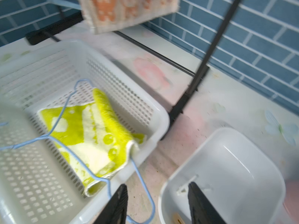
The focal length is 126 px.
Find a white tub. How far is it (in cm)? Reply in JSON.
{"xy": [245, 155], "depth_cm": 29.7}
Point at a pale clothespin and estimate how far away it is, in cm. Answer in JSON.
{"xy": [183, 188], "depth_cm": 27.8}
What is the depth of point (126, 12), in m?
0.291
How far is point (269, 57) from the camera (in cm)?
39.6
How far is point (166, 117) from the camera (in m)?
0.244
